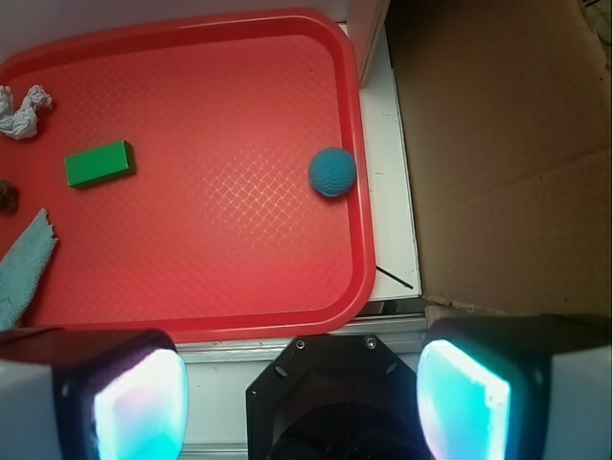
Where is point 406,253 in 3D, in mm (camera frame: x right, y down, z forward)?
(116, 19, 317)

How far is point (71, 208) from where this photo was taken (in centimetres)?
31.0

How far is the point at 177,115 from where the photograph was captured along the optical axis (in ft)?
1.038

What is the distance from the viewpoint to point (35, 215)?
12.18 inches

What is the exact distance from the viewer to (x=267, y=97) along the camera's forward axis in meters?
0.317

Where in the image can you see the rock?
[6, 196]

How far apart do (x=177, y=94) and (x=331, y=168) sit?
177 mm

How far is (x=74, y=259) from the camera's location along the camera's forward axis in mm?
306

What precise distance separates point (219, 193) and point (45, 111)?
0.707 feet

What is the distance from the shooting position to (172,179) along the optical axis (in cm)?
31.2

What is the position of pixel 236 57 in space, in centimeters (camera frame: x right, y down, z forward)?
(-5.7, -18.4, 32.0)

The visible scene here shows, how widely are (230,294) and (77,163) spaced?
20.1 centimetres

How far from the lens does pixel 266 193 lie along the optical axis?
0.310 meters

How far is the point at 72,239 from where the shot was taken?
30.8 centimetres

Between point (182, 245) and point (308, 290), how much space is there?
0.428 feet
